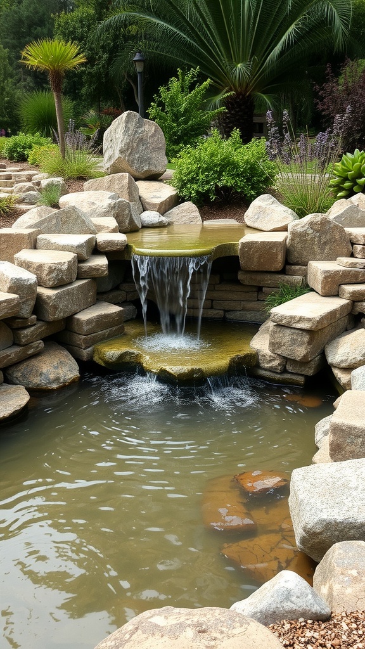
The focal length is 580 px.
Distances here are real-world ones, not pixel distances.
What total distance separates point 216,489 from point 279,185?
5.92 metres

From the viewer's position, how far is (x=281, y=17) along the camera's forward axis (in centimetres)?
1290

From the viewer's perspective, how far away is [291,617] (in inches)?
95.3

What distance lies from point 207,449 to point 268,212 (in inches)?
160

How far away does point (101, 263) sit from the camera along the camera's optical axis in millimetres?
6355

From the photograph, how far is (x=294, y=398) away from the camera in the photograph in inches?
221

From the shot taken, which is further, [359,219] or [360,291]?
[359,219]

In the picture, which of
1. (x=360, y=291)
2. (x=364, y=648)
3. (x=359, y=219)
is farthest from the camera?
(x=359, y=219)

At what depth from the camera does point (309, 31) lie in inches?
534

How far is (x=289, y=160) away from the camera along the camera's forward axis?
8992mm

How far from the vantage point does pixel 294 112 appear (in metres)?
19.9

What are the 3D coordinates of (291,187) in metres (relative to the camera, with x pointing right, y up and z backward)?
(1.57, 1.99, -8.43)

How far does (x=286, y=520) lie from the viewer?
3.77 meters

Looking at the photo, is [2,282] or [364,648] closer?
[364,648]

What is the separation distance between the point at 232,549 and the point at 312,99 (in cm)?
1559

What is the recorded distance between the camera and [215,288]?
23.7ft

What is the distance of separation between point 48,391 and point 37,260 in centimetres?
134

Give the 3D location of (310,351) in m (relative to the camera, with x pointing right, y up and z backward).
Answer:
(1.23, -0.26, -5.56)

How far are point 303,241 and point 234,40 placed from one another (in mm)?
8532

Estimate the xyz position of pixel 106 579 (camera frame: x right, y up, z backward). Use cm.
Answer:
(-43, -145, -330)

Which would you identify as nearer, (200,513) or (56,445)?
(200,513)

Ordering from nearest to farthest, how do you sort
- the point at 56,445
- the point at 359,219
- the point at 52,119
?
the point at 56,445 < the point at 359,219 < the point at 52,119

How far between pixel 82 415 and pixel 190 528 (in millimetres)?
1907
